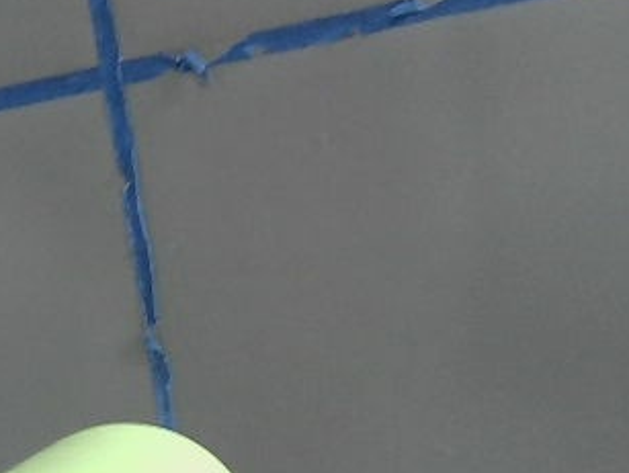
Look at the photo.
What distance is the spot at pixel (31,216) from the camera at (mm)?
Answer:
393 millimetres
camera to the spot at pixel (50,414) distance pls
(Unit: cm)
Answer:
40.1 centimetres
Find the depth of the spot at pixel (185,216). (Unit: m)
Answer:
0.382 metres
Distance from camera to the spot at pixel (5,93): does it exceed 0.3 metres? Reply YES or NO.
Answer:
YES
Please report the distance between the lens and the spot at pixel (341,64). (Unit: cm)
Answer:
36.5 centimetres
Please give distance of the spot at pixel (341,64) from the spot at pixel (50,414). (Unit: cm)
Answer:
19.2 centimetres
